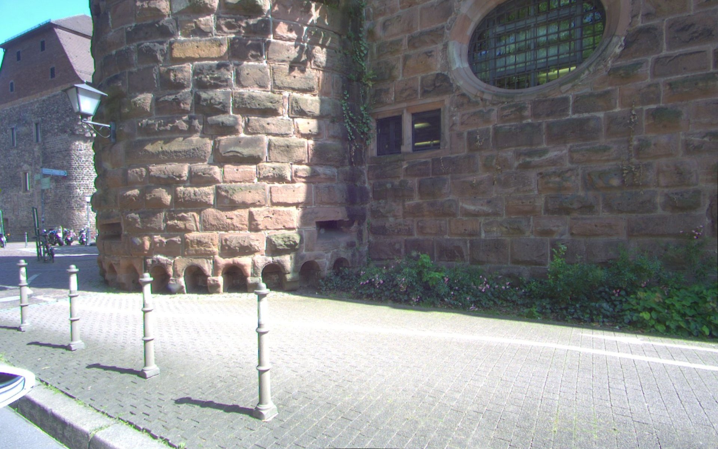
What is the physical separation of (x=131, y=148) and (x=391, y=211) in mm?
5205

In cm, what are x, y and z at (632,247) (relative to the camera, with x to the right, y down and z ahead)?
(425, 25, 571)

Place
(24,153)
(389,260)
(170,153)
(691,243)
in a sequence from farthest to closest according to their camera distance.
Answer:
1. (24,153)
2. (389,260)
3. (170,153)
4. (691,243)

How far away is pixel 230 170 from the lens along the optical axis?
6.74 metres

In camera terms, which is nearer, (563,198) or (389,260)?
(563,198)

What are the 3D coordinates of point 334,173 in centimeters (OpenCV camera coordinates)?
(-50, -112, 736)

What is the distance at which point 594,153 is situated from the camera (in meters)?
5.92

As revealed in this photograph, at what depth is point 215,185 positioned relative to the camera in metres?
6.74

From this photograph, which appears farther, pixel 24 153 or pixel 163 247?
pixel 24 153

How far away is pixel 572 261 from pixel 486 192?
182cm

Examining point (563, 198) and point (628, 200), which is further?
point (563, 198)

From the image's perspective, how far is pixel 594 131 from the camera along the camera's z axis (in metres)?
5.93

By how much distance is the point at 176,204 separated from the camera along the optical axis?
22.2 feet

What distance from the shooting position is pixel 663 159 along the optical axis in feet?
18.1

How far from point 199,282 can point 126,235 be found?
163 cm

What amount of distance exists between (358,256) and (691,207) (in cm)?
555

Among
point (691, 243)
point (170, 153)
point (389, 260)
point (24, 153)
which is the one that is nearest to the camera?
point (691, 243)

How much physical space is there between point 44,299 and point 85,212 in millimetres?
35087

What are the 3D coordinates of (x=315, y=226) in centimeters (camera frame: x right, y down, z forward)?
(-86, -9, 728)

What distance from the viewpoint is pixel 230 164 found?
677 cm

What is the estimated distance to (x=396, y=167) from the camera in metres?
7.74

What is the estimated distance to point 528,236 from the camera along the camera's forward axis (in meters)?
6.49

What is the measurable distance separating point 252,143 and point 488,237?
471cm
